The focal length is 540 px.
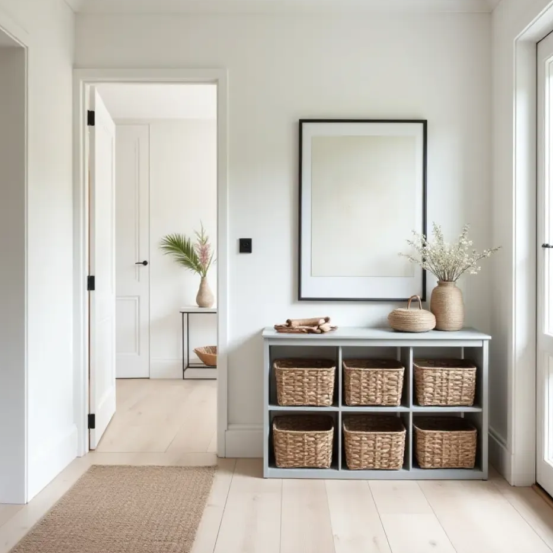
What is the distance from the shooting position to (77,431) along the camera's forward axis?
10.1 ft

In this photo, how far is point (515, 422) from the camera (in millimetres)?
2718

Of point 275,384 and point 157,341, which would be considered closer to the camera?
point 275,384

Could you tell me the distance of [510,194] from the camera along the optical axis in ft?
9.05

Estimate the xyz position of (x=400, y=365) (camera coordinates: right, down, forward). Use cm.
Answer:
(68, 49, 297)

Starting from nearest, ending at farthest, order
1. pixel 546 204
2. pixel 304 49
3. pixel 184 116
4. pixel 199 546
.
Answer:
1. pixel 199 546
2. pixel 546 204
3. pixel 304 49
4. pixel 184 116

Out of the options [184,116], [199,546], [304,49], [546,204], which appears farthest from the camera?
[184,116]

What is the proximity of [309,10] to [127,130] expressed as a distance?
9.44 ft

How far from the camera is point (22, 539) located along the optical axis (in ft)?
6.96

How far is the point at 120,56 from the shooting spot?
10.1 feet

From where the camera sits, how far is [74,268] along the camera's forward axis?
306 cm

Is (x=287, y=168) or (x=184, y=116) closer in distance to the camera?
(x=287, y=168)

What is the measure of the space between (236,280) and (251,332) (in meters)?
0.31

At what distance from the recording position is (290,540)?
2140mm

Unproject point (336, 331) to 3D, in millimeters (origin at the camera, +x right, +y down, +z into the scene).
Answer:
(326, 297, 2905)

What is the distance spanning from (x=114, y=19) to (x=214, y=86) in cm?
142

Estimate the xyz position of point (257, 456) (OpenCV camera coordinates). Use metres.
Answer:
(-0.11, 1.03, 3.09)

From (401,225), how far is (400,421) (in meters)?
1.11

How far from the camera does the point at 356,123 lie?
3055mm

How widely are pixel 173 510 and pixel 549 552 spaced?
1536mm

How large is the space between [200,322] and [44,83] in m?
3.07

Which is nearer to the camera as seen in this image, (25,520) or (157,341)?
(25,520)

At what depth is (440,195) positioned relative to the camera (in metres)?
3.08
